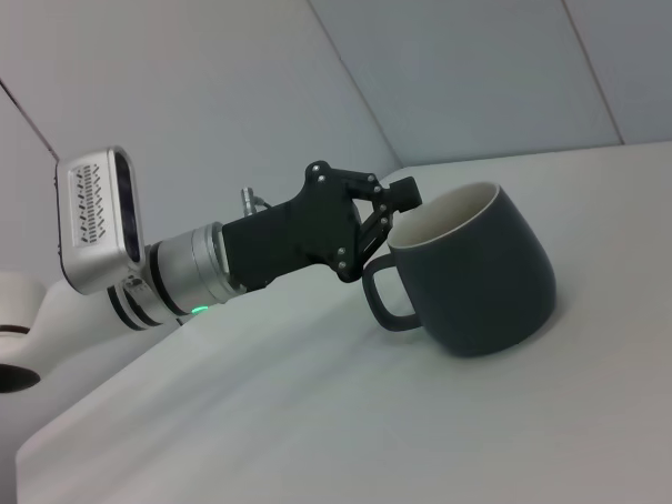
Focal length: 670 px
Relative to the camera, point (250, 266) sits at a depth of 0.473 metres.
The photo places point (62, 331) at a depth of 0.493 metres.
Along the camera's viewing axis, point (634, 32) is 0.518 metres out.
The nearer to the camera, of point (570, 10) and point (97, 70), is point (570, 10).
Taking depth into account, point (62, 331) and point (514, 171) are 0.455 metres apart.
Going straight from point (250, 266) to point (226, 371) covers 0.198 metres.
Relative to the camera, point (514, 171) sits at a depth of 0.695 metres.
